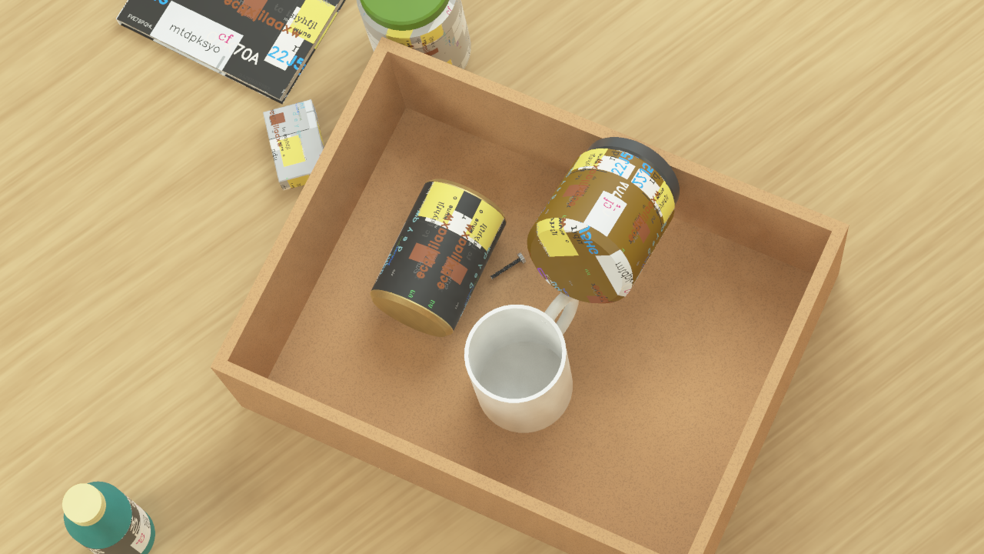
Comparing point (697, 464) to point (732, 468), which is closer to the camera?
point (732, 468)

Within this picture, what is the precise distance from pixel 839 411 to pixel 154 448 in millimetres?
557

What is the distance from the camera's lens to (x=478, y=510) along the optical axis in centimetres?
169.0

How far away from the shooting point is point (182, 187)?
1812 mm

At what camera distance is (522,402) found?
5.337ft

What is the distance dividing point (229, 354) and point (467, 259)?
20.7 cm

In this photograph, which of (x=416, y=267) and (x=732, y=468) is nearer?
(x=732, y=468)

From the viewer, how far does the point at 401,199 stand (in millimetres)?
1788

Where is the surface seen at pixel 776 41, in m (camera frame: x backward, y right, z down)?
(-1.805, 0.240, -0.199)

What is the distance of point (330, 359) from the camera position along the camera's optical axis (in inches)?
68.89

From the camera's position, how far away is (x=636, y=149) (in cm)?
164.0

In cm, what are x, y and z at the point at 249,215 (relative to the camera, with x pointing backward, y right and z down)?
(-179.9, -20.5, -5.2)

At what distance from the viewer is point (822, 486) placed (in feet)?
5.526

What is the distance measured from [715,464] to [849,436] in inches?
4.30

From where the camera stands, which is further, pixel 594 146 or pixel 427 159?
pixel 427 159

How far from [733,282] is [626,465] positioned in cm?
17.6

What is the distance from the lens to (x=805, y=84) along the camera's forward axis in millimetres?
1790
